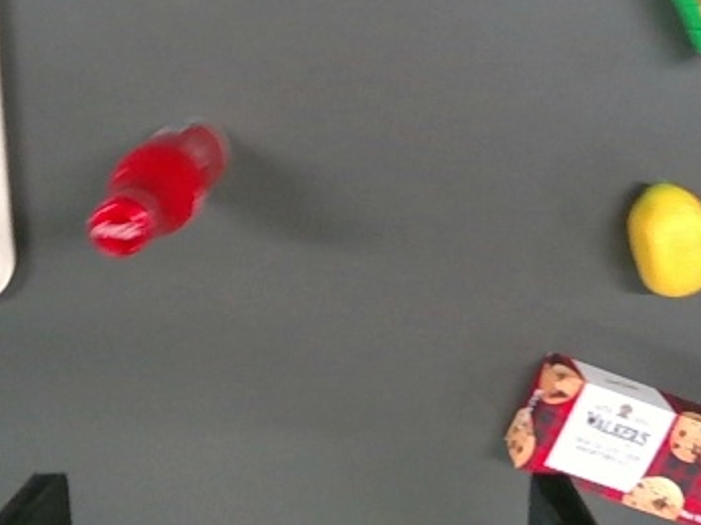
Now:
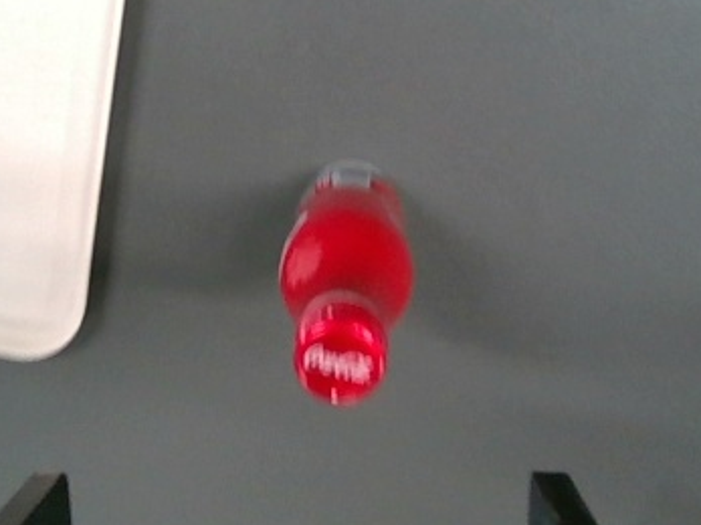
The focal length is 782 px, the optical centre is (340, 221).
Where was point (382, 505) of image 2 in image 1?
[266, 373]
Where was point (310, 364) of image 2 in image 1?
[109, 236]
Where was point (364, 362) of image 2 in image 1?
[137, 226]
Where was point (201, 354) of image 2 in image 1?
[106, 280]
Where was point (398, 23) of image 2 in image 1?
[196, 11]
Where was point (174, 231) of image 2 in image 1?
[67, 191]
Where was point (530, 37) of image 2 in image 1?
[293, 4]
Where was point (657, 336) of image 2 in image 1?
[440, 209]
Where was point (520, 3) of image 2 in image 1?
out of view
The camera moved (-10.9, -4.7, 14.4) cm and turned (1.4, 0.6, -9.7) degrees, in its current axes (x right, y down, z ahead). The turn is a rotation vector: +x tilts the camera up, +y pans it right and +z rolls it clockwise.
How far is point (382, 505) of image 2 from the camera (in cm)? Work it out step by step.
Match in image 1: (266, 373)
Lens distortion: small
With the camera's turn undone = (266, 373) rotated by (-1.4, -0.6, 9.7) degrees = (231, 378)
Shift in x = 231 − 382 = -151 px
Pixels from centre = 231 − 340 = -109 px
Depth = (focal length × move right − pixels from centre × move ahead) ÷ shift = (782 × (-10.9) − (-109) × 14.4) ÷ (-151) = (-8523.8 − (-1569.6)) ÷ (-151) = -6954.2 ÷ (-151) = 46.1 cm
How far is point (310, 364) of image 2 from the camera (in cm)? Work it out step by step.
Match in image 1: (109, 236)
Lens distortion: small
With the camera's turn undone = (109, 236) rotated by (-1.4, -0.6, 9.7) degrees = (99, 215)
Shift in x = 99 − 310 = -211 px
Pixels from centre = 99 − 340 = -241 px
Depth = (focal length × move right − pixels from centre × move ahead) ÷ shift = (782 × (-10.9) − (-241) × 14.4) ÷ (-211) = (-8523.8 − (-3470.4)) ÷ (-211) = -5053.4 ÷ (-211) = 23.9 cm
